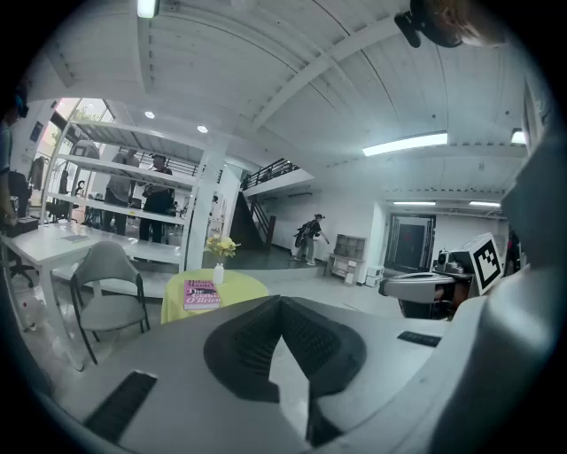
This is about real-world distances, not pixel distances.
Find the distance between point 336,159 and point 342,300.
3.00 m.
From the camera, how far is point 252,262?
2.90 m.
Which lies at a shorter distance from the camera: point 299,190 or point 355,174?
Point 355,174.
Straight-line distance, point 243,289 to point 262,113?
2.34 m.
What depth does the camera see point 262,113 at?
1.69 m.
